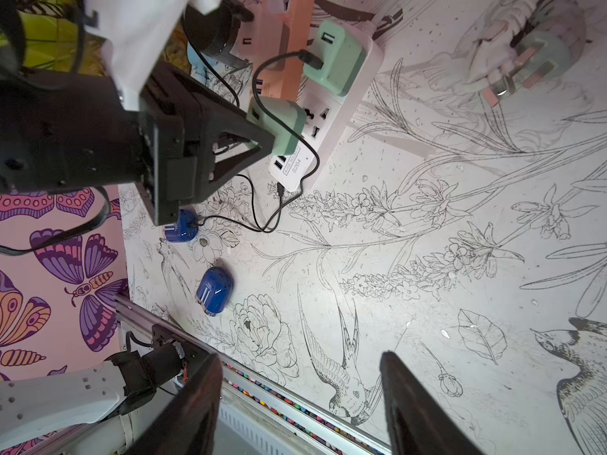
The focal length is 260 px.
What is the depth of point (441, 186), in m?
0.236
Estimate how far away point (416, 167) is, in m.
0.245
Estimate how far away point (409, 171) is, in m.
0.249
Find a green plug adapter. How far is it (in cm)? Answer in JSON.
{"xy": [335, 46], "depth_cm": 19.6}
